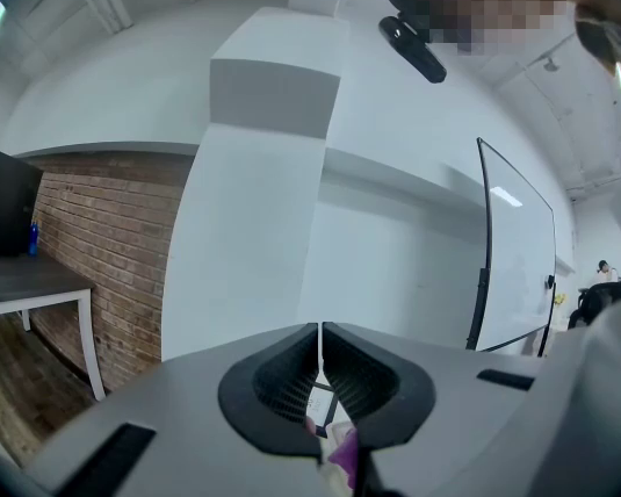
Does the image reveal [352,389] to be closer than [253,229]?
Yes

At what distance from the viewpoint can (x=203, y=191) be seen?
0.469 meters

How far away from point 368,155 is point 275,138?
1.088 feet

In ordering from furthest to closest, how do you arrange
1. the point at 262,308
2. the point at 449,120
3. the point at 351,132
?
the point at 449,120 → the point at 351,132 → the point at 262,308

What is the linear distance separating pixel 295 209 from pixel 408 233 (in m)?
0.555

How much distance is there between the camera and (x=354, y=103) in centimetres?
57.3

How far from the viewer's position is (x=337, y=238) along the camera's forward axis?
701 millimetres

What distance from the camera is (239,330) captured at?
1.525 feet

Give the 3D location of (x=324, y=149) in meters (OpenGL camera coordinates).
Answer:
(0.042, 0.319, -0.512)

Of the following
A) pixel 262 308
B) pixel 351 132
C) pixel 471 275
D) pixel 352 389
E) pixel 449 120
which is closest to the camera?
pixel 352 389

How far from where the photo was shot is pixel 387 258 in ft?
2.377

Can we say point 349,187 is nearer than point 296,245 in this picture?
No

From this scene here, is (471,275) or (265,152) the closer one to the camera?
(265,152)

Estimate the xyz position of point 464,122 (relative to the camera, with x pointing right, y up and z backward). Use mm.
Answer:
(931, 759, -684)

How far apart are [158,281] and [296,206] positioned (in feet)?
2.199

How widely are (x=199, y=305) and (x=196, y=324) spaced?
59mm

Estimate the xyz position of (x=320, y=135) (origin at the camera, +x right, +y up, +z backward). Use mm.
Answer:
(31, 369, -505)

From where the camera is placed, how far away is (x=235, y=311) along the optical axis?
466mm

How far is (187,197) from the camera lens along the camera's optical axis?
463mm

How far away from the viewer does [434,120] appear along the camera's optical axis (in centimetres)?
63.7

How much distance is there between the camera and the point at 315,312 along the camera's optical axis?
2.238 feet

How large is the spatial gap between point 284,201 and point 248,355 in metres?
0.466

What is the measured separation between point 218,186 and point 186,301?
0.353m
